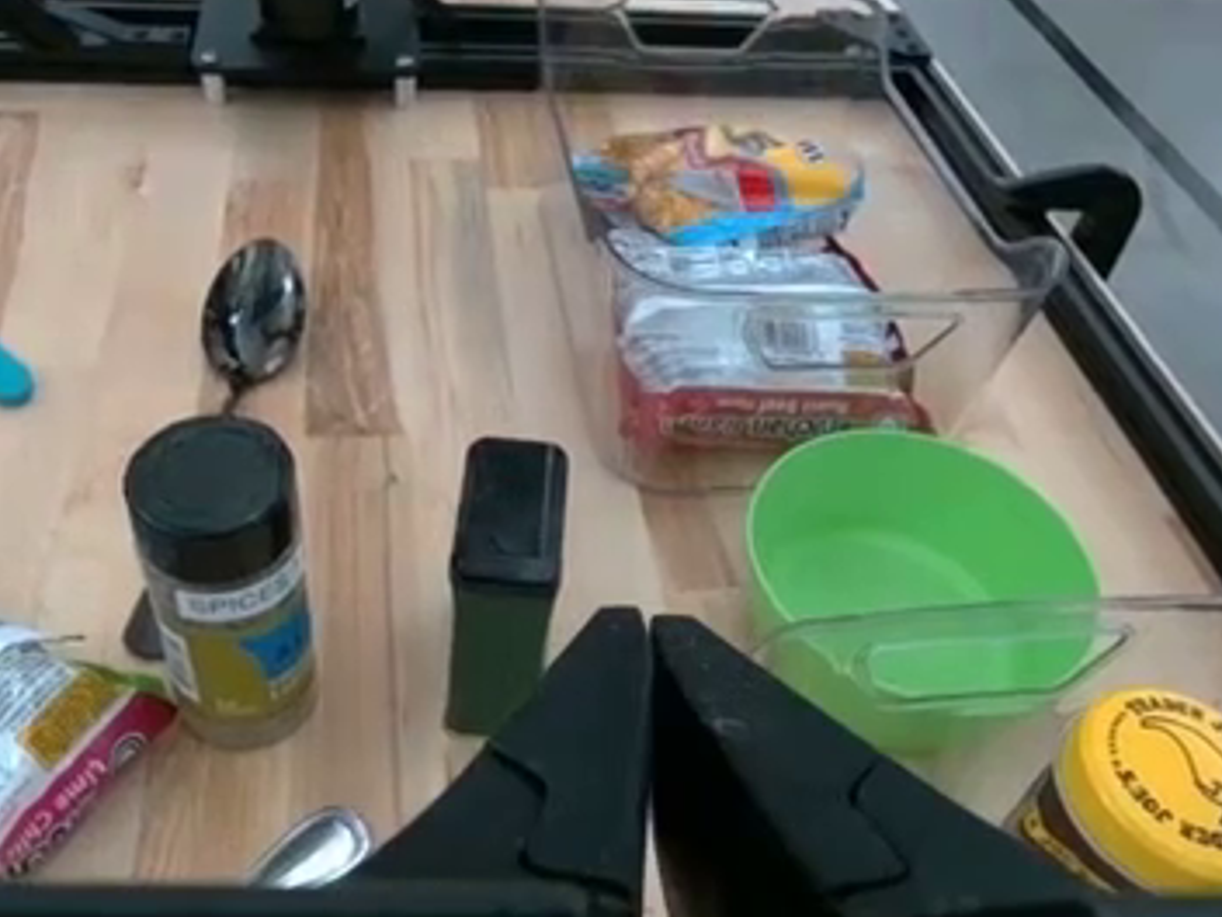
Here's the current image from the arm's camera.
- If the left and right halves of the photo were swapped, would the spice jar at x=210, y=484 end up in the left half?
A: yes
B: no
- B
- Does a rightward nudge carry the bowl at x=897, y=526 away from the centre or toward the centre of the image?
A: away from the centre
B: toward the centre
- A
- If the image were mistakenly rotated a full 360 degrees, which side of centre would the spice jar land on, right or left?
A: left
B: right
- A
